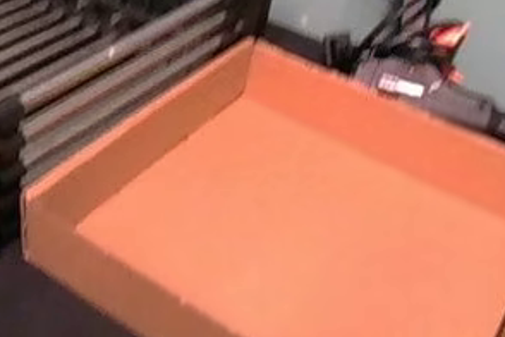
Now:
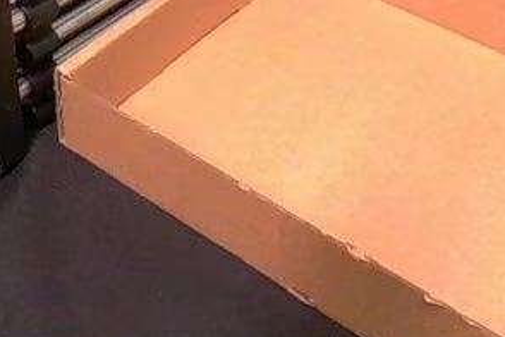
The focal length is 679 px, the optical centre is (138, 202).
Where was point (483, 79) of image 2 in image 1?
[400, 202]
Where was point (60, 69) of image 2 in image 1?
[26, 194]
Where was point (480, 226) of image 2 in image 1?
[395, 334]
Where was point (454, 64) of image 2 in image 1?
[375, 188]
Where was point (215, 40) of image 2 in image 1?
[166, 164]
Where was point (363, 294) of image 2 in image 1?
out of view
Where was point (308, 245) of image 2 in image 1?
out of view
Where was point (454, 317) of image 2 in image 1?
out of view
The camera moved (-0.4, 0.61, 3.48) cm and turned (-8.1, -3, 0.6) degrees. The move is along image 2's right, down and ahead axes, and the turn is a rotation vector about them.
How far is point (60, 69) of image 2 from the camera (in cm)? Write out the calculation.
In image 1: (26, 194)
Lens distortion: small
With the camera's turn undone = (26, 194) rotated by (8.1, 3, -0.6) degrees = (61, 99)
Shift in y = 99 - 69 = 30 px
Pixels from centre = 99 - 202 = -103 px
Depth = (focal length · move down - pixels from centre · move ahead) / shift = (679 · 0.61 - (-103) · 3.48) / 30 = (414.19 - (-358.44)) / 30 = 772.63 / 30 = 25.8 cm
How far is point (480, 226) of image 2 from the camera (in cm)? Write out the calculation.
In image 1: (395, 334)
Lens distortion: small
With the camera's turn undone = (395, 334) rotated by (8.1, 3, -0.6) degrees = (433, 235)
Shift in x = 433 - 480 = -47 px
Pixels from centre = 433 - 138 = 295 px
Depth = (focal length · move right - pixels from centre · move ahead) / shift = (679 · (-0.4) - 295 · 3.48) / (-47) = (-271.6 - 1026.6) / (-47) = -1298.2 / (-47) = 27.6 cm
